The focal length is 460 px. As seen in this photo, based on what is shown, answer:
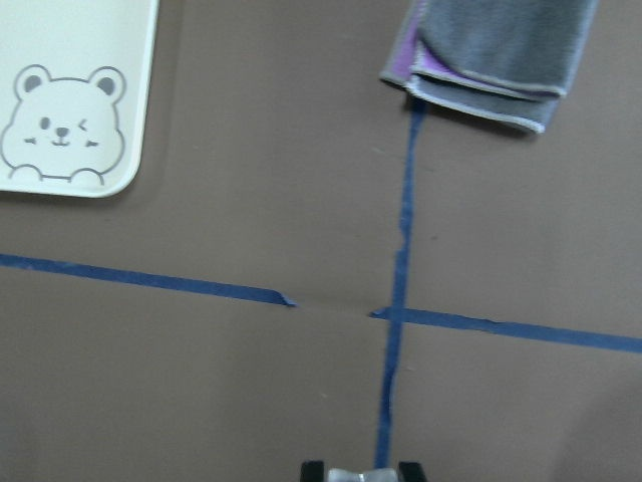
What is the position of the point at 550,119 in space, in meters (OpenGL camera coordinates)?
(0.163, 0.085, -0.331)

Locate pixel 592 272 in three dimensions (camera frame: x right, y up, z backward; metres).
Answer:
(0.186, -0.023, -0.319)

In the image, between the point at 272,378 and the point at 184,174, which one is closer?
the point at 272,378

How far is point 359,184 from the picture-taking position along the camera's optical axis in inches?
13.63

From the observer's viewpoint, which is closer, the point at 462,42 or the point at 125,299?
the point at 462,42

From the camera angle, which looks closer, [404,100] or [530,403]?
[530,403]

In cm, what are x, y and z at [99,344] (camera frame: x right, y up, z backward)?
(-17.3, -8.2, -36.1)

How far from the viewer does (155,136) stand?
0.372 meters

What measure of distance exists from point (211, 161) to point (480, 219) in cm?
20.9

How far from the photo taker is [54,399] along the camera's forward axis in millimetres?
362

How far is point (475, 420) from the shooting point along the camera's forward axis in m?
0.319

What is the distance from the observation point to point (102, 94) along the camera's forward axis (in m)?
0.381

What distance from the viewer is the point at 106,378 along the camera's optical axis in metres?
0.358

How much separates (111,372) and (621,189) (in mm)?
396

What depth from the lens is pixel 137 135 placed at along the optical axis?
37.0 centimetres

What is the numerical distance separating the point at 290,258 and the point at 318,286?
1.18 inches

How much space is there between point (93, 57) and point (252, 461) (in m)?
0.346

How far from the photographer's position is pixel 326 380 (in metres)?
0.336

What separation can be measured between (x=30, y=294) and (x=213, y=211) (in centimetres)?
16.5

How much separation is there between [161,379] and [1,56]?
1.015 feet

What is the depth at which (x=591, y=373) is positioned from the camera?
312 mm
